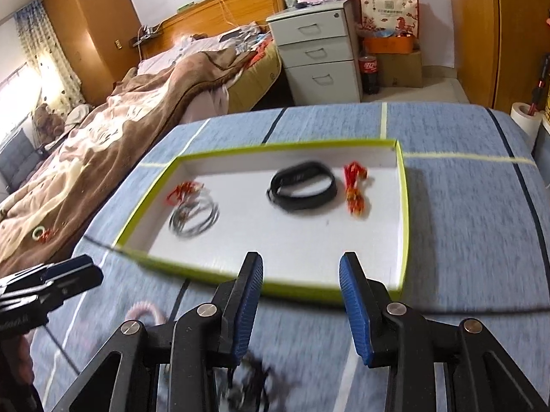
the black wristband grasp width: 3 inches
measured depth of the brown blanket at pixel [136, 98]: 46 inches
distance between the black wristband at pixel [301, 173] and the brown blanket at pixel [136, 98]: 54 inches
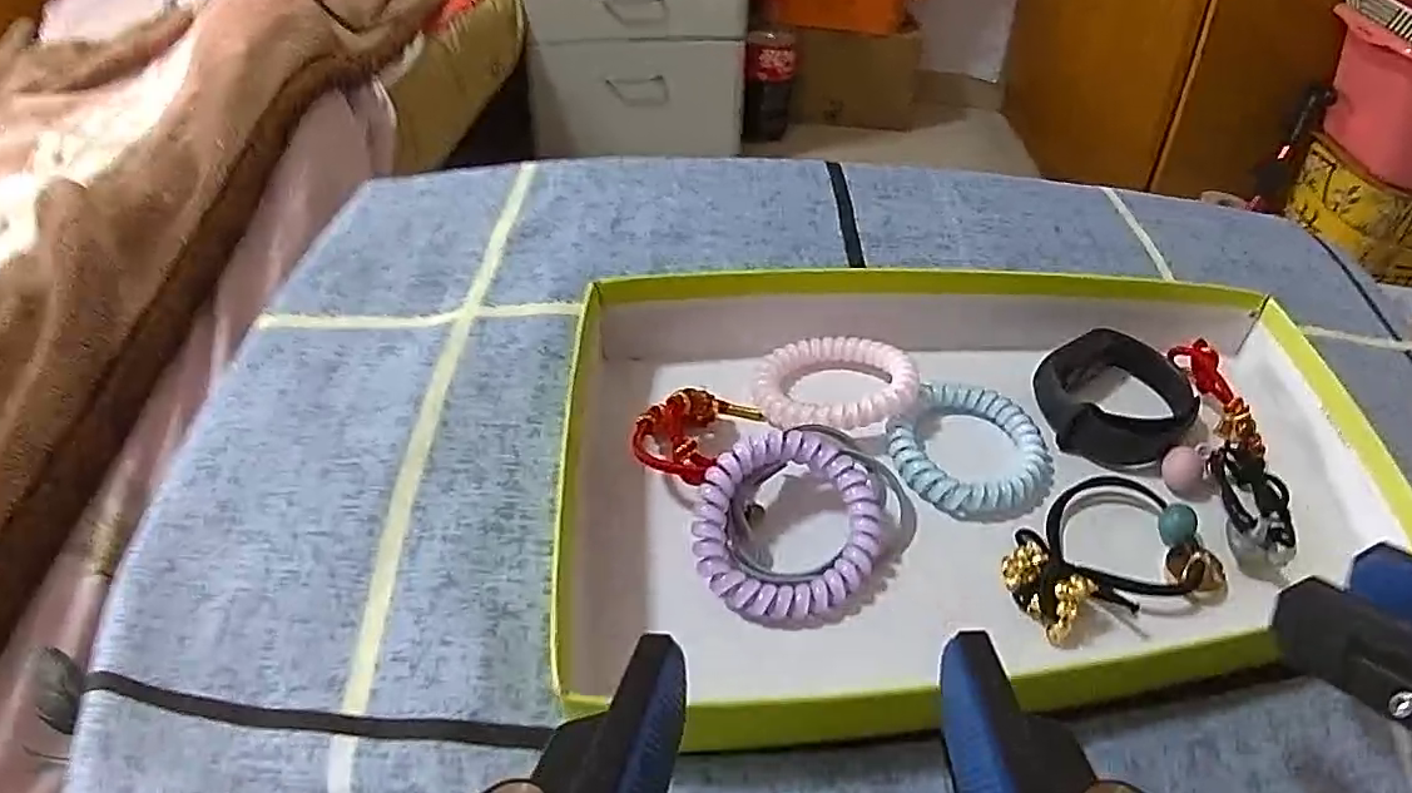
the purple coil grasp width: 2 inches
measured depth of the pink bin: 28 inches
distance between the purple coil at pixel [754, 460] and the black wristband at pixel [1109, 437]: 5 inches
